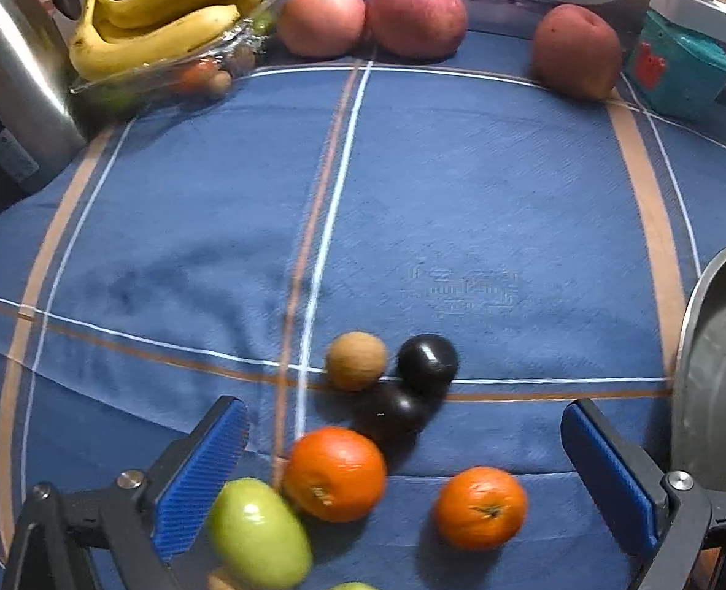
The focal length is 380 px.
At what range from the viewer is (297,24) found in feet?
0.763

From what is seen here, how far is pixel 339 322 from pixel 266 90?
195 millimetres

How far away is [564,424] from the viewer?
0.099m

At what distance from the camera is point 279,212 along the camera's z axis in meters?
0.207

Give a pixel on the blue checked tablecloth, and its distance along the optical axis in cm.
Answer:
[456,200], 20.0 cm

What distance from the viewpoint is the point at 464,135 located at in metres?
0.218

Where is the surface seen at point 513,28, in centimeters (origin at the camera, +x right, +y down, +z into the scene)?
(13.3, -24.8, 26.4)

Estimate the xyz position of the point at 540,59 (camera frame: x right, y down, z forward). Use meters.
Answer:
(0.129, -0.179, 0.219)

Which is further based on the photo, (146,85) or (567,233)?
(146,85)

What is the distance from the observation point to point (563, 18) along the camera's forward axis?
0.188 metres

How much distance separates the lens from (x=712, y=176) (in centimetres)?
19.7

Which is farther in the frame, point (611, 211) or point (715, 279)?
point (611, 211)

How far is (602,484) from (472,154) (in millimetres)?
194

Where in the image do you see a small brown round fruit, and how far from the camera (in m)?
(355, 360), 0.153 m

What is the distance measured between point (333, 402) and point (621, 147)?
255mm

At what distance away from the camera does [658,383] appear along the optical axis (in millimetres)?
151

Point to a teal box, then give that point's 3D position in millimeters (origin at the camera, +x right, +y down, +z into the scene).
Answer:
(680, 68), at (252, -187, 180)

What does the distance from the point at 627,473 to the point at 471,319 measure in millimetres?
115

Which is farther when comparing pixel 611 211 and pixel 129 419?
pixel 611 211

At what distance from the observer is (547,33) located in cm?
20.1
